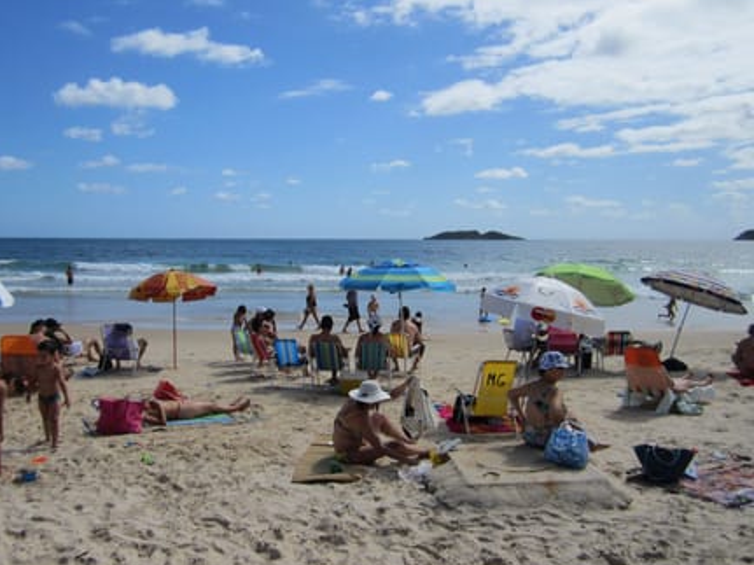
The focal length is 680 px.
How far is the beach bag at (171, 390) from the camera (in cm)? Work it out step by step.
Edge pixels: (153, 396), (185, 396)
True size ~ 36.0 cm
Size in pixels = 185 - 153 = 32 px
Distance from the camera = focal length * true size / size in pixels = 680 * 36.0 / 32 = 765.0 cm
